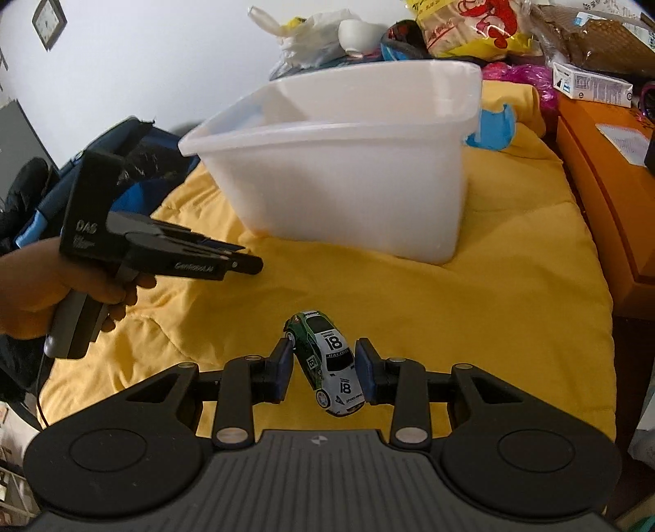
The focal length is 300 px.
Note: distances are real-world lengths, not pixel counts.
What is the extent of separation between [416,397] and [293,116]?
0.382 meters

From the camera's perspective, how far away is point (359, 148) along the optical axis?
0.608 ft

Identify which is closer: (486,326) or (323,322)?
(323,322)

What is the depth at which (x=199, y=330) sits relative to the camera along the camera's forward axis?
0.275 meters

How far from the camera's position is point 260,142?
0.669ft

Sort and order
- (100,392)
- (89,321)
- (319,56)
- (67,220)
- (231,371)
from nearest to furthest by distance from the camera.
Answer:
(231,371) < (67,220) < (89,321) < (100,392) < (319,56)

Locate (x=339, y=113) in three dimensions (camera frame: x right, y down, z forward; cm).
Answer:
(1.7, -20.0, 33.6)

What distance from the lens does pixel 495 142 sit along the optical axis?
17.7 centimetres

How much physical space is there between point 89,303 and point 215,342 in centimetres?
12.1

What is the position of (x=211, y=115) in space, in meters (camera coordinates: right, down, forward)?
(-0.402, -0.568, 0.915)

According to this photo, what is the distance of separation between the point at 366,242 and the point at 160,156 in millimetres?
967

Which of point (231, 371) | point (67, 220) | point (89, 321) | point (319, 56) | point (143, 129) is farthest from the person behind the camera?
point (143, 129)

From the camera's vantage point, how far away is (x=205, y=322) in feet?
0.916

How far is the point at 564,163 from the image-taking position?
0.299 meters

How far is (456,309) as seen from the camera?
0.705 ft

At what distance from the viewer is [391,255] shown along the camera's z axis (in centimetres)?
26.6

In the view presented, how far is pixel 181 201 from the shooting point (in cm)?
43.8

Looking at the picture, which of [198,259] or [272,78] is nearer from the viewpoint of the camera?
[198,259]

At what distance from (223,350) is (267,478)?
22.5 centimetres

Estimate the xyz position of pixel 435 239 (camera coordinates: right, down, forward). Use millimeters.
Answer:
(86, -29, 229)

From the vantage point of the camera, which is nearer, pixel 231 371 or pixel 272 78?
pixel 231 371

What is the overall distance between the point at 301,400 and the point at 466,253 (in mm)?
179

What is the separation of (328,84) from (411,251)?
22.7 centimetres
